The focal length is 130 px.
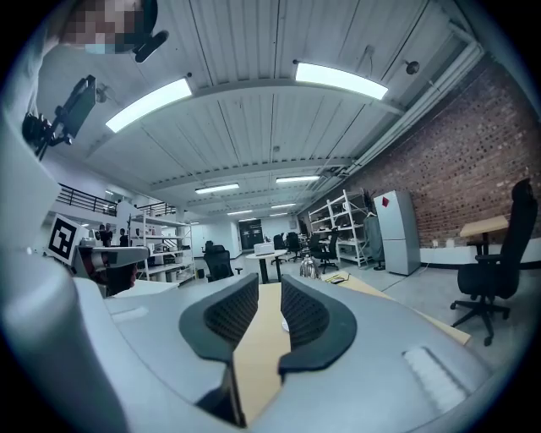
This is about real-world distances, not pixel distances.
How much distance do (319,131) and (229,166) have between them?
205.4 centimetres

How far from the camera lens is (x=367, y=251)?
280.0 cm

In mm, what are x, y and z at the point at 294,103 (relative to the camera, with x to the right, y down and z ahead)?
(333, -1535, 1475)

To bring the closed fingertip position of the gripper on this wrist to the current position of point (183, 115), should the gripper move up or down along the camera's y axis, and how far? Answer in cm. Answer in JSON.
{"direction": "up", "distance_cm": 139.8}

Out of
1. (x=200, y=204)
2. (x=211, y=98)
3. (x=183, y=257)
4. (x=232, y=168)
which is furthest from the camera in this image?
(x=200, y=204)

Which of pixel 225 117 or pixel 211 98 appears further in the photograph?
pixel 225 117

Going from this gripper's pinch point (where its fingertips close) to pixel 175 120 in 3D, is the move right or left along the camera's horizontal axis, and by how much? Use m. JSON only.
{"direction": "left", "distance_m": 1.369}

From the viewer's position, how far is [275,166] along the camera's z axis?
9.650 ft

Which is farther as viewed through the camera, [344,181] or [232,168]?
[344,181]

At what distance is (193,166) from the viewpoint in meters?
2.509

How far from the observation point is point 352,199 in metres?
3.484

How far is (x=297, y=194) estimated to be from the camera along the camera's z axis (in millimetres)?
4767

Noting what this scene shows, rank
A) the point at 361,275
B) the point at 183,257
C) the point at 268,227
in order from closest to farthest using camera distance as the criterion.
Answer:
1. the point at 361,275
2. the point at 183,257
3. the point at 268,227

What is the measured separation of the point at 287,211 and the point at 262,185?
168.6 cm

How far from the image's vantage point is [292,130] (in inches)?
79.59

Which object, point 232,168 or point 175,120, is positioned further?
point 232,168

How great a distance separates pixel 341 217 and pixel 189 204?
557.2 cm

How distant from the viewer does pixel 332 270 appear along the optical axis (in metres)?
2.831

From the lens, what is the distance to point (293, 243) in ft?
16.461

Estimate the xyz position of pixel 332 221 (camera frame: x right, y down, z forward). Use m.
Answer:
(1.898, 0.314, 3.705)

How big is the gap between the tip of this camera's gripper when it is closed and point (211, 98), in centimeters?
181.0

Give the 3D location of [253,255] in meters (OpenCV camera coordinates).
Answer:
(-0.416, 1.023, 2.855)

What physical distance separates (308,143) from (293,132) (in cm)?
50.5

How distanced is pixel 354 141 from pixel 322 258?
2931 millimetres

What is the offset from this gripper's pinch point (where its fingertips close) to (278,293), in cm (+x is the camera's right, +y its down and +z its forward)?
(5.9, 52.0, 70.4)

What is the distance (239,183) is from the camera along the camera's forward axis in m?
3.862

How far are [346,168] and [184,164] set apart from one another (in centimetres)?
412.4
